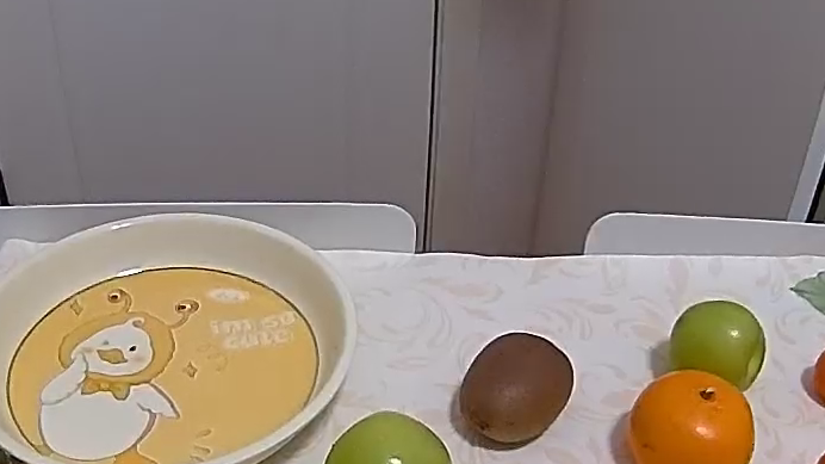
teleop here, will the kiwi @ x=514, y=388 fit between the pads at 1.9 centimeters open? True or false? false
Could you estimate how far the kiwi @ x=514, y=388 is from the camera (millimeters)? 408 millimeters
